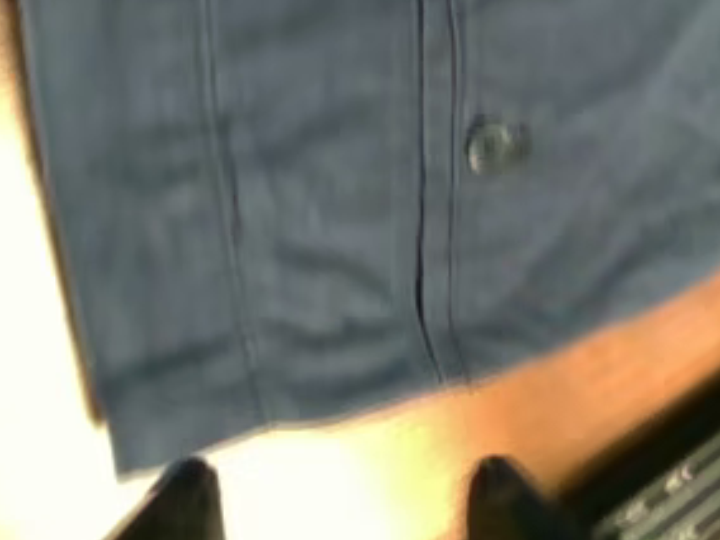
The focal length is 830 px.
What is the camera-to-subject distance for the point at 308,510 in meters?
0.27

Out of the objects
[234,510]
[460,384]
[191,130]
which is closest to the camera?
[191,130]

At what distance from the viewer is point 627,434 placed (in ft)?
1.13

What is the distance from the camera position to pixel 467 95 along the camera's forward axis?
0.23 meters

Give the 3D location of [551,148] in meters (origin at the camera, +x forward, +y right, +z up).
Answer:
(0.257, 0.060, 0.038)

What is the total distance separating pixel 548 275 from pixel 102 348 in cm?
14.9

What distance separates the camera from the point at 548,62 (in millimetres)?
241

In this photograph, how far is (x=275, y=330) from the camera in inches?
8.99

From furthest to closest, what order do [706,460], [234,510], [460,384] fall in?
[706,460] > [460,384] > [234,510]

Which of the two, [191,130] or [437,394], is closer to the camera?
[191,130]

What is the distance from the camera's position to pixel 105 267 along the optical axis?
194 millimetres

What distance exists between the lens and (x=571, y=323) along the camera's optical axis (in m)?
0.30

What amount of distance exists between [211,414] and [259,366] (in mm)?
18

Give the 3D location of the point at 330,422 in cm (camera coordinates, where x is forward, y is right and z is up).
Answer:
(25.4, -0.9, -4.6)

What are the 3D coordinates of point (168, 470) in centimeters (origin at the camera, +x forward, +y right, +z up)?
(22.9, -5.2, -5.4)

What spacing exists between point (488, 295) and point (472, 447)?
6.0 centimetres

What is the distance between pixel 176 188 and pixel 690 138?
190 millimetres

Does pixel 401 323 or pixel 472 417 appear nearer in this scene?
pixel 401 323

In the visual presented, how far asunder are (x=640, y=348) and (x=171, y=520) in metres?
0.28

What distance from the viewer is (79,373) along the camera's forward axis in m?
0.20

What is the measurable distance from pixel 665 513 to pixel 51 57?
0.985ft

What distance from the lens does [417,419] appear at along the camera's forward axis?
0.28 meters

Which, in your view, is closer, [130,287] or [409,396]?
[130,287]
